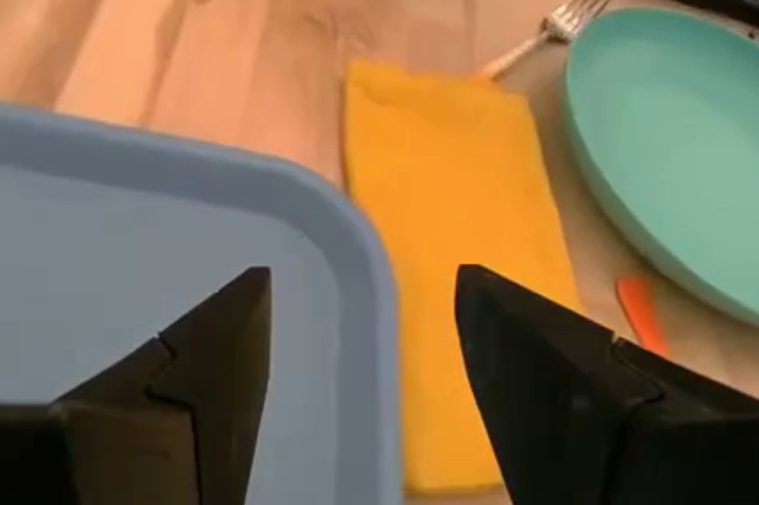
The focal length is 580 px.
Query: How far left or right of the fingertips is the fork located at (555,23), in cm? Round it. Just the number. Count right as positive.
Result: +18
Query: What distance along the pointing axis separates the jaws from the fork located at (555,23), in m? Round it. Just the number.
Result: 0.35
